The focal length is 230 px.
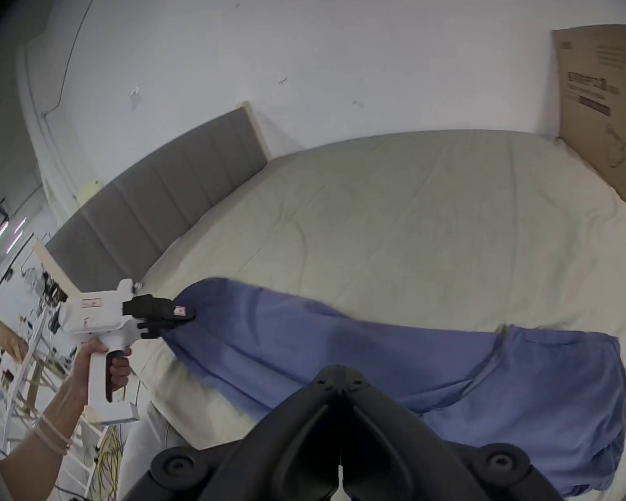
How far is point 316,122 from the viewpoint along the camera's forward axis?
108.4 cm

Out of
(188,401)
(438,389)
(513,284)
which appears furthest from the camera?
(188,401)

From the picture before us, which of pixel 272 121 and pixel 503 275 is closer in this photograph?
pixel 503 275

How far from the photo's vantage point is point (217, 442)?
213 mm

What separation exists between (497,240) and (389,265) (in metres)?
0.19

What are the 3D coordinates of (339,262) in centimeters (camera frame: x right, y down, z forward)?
(4.5, 2.0, 39.1)

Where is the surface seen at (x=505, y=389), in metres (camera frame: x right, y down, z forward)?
(0.176, 0.127, 0.140)

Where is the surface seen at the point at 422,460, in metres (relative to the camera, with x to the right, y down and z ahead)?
(0.026, 0.053, 0.038)

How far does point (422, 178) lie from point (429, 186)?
5.0cm

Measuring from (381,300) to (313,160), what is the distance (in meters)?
0.80

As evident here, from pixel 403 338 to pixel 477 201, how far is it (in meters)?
0.34

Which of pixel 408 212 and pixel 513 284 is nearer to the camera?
pixel 513 284

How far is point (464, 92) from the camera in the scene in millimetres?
685

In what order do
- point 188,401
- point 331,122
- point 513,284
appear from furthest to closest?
point 331,122 → point 188,401 → point 513,284

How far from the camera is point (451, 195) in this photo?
0.43m

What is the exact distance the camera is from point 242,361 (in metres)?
0.28

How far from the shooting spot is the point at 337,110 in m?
1.00

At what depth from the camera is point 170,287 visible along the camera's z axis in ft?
1.84

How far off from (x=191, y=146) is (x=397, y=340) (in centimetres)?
105.2

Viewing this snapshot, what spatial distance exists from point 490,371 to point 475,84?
1046 millimetres

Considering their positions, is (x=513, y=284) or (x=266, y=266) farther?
(x=266, y=266)

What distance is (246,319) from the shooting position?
0.34 m

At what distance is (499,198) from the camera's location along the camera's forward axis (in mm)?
367
